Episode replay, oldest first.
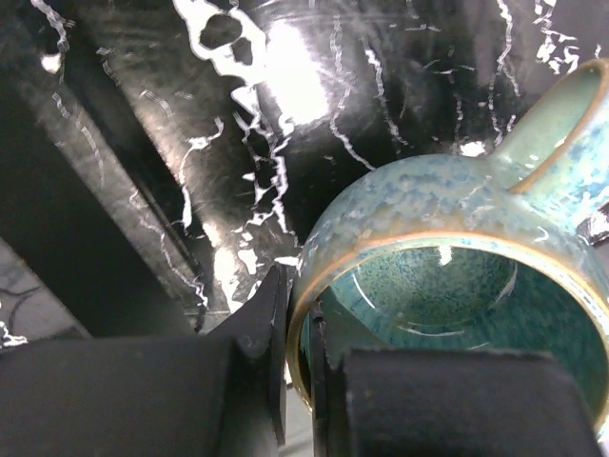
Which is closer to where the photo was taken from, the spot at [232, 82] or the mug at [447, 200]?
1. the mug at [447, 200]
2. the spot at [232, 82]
1
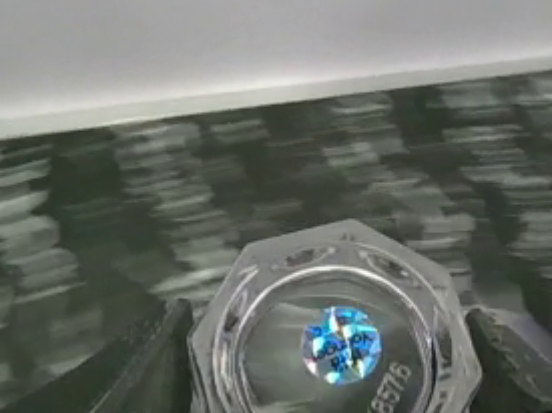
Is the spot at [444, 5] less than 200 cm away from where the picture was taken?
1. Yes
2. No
1
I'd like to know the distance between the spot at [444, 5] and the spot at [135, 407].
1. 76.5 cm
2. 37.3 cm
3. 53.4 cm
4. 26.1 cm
1
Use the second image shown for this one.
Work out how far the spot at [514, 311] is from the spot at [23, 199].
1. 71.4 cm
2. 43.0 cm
2
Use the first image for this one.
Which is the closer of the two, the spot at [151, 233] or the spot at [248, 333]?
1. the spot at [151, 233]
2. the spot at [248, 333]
2
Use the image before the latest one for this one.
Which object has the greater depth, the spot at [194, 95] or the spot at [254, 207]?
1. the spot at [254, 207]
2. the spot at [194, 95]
1
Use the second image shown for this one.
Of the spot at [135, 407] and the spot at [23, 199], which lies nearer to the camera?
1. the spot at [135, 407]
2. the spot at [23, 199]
1
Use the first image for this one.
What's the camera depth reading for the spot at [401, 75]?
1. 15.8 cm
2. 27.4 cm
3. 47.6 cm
1
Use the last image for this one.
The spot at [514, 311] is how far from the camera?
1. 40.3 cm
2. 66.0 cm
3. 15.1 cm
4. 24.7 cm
2
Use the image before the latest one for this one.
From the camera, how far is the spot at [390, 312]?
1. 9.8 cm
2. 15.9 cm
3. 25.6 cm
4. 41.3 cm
2
